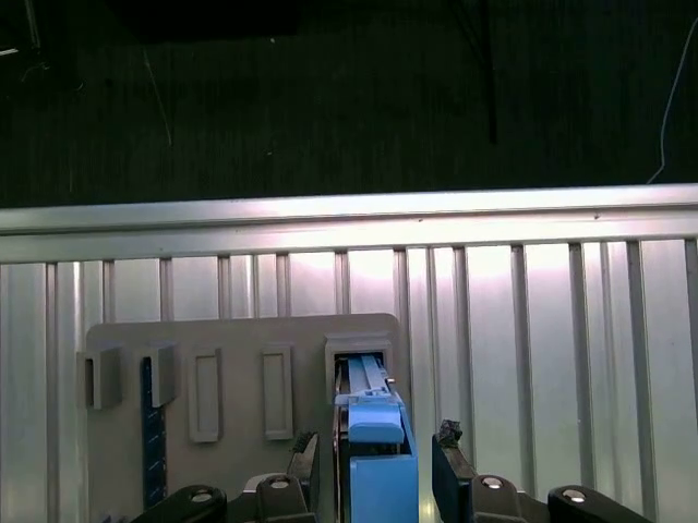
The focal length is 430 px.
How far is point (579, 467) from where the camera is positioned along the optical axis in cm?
28.6

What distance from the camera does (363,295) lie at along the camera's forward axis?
290 millimetres

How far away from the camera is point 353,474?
130 millimetres

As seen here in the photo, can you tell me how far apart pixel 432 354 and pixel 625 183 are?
1.066 meters

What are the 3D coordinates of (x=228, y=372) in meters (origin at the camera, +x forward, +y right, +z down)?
(0.278, -0.078, 0.068)

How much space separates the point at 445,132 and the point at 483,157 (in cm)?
11.6

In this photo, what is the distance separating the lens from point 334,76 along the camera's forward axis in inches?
43.63

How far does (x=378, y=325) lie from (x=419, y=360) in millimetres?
37

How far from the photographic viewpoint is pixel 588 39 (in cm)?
111.7

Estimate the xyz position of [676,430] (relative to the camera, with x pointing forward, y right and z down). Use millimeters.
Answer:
(286, 219, 110)

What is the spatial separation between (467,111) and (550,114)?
8.46 inches

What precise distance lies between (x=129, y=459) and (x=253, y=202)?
187 mm

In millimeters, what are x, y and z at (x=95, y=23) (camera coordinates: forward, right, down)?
(1109, -660, -632)

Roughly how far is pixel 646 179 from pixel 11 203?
1630 mm

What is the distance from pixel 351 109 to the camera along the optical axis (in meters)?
1.103

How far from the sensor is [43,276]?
0.952ft

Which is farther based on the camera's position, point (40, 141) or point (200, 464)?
point (40, 141)

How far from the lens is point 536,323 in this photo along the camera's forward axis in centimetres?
29.0

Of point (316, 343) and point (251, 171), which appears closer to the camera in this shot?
point (316, 343)

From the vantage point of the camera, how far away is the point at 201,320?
281 mm

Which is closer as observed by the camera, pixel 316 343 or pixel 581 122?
pixel 316 343
